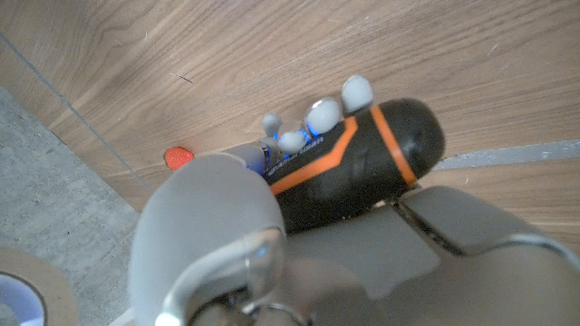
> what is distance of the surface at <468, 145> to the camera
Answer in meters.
Around 0.213 meters.
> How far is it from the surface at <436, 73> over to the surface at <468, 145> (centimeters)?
Around 8.4 centimeters.
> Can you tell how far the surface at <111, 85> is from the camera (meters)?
Around 0.362 meters.
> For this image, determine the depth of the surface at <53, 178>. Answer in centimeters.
Around 57.6 centimeters.
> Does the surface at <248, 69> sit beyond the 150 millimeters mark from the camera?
Yep.
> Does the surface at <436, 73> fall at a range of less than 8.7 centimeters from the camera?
Nope.
